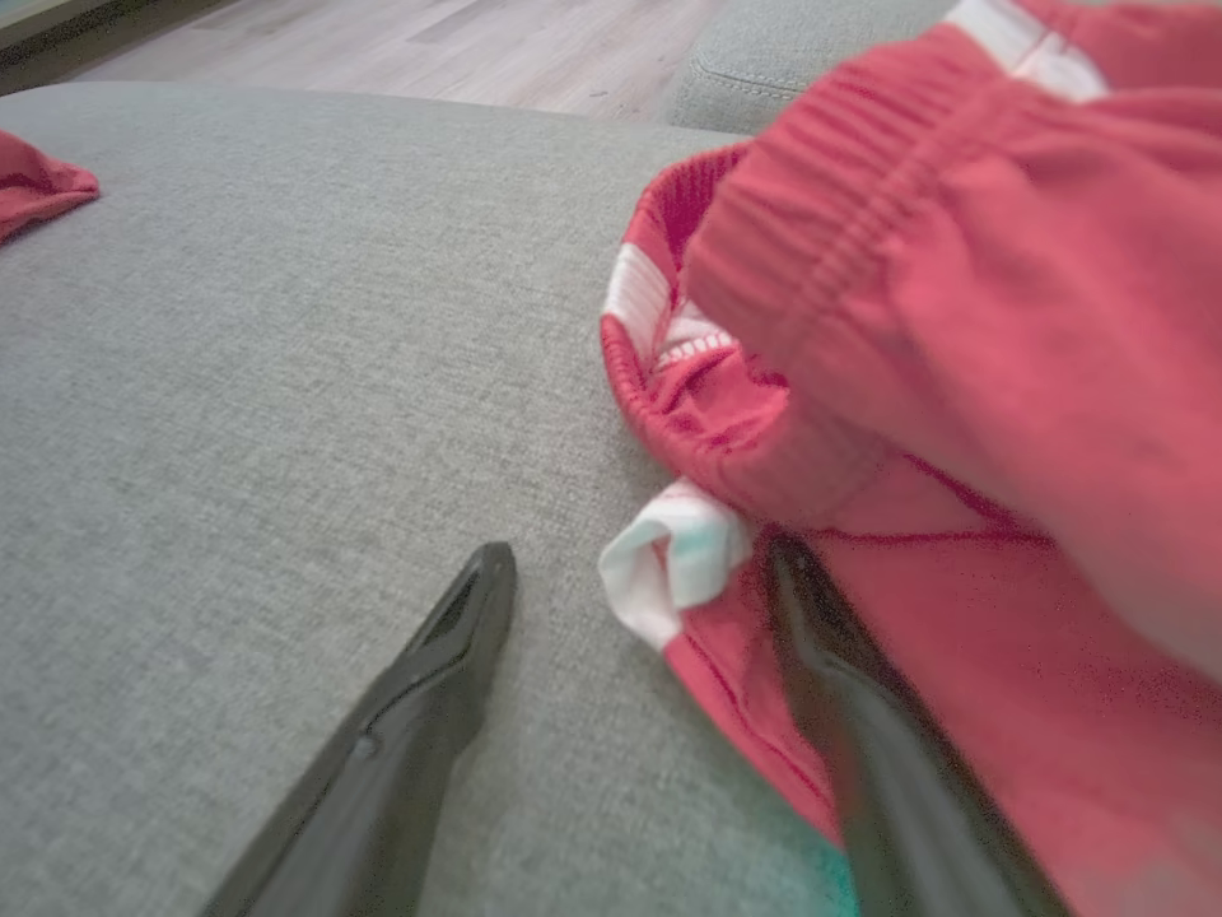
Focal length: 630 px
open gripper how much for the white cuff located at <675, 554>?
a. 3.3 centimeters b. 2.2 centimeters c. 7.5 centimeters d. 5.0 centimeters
b

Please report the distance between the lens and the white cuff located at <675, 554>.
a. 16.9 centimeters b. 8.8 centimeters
b

